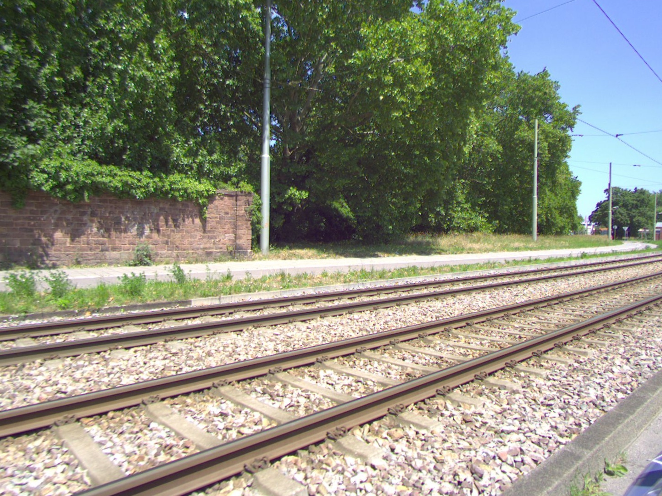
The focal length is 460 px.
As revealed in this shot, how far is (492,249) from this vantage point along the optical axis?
90.6 ft

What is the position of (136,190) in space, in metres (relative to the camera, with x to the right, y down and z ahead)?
(-5.67, -1.63, 12.91)

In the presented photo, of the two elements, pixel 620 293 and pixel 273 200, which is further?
pixel 273 200

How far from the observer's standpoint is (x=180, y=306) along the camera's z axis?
26.6 ft

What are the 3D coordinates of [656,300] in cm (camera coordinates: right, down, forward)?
(634, 98, 937)

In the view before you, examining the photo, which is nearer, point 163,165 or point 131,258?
point 131,258

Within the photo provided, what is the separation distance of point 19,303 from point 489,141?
40.3 m

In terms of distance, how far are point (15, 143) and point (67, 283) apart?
4.24 meters

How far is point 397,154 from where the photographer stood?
23.4 metres

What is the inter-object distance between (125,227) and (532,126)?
126 ft

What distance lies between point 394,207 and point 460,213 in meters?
16.6

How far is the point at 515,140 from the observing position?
4149 cm

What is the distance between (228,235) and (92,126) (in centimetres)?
527

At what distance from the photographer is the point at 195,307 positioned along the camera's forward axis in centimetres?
830

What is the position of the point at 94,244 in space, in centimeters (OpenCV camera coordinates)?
(-670, -10, 1250)

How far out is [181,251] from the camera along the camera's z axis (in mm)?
14193

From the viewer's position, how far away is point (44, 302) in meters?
7.27

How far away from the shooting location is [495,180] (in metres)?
44.9

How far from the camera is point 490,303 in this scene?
9.29 m

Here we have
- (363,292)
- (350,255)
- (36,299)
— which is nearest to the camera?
(36,299)

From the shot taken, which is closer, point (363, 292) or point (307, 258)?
point (363, 292)

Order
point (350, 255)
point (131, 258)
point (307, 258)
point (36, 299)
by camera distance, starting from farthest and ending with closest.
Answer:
point (350, 255) > point (307, 258) > point (131, 258) > point (36, 299)

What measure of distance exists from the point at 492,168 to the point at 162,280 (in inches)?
1573
